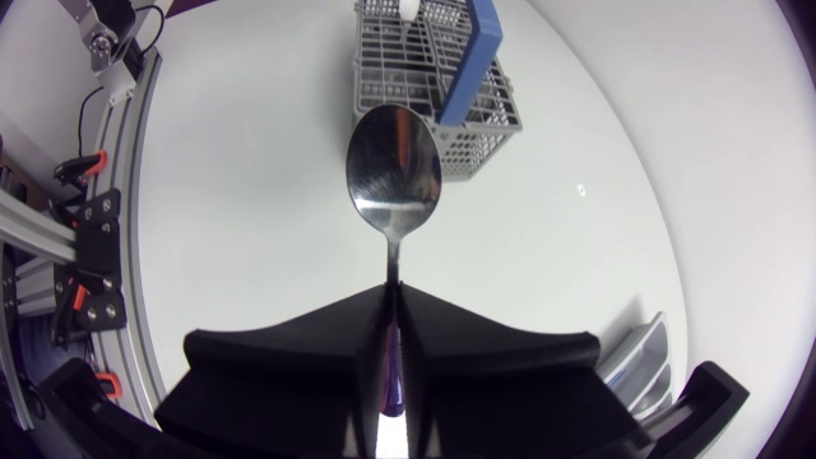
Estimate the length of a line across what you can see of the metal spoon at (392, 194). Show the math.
True span ≈ 3.2 cm
Opposite edges: (357, 209), (441, 174)
Span in pixels = sqrt((441 - 357)^2 + (209 - 174)^2) = 91 px
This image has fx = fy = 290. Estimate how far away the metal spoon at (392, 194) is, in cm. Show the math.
Distance from the camera = focal length * true span / span in pixels = 290 * 3.2 / 91 = 10.2 cm
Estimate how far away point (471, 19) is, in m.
0.147
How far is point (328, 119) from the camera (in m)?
0.340
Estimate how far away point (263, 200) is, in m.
0.293
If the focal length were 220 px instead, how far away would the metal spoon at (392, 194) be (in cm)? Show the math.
Distance from the camera = focal length * true span / span in pixels = 220 * 3.2 / 91 = 7.7 cm
